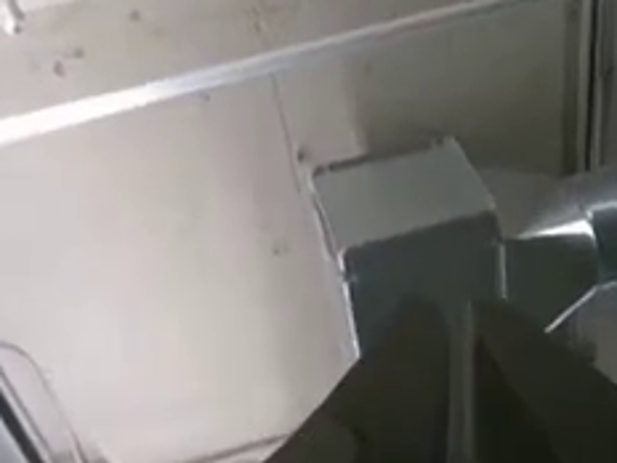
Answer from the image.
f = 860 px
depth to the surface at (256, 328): 2.4 m
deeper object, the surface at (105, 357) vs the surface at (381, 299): the surface at (105, 357)
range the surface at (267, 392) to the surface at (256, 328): 0.3 m
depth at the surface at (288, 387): 2.6 m
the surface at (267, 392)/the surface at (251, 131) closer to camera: the surface at (251, 131)
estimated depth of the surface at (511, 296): 2.1 m
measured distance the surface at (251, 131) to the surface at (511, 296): 0.7 m
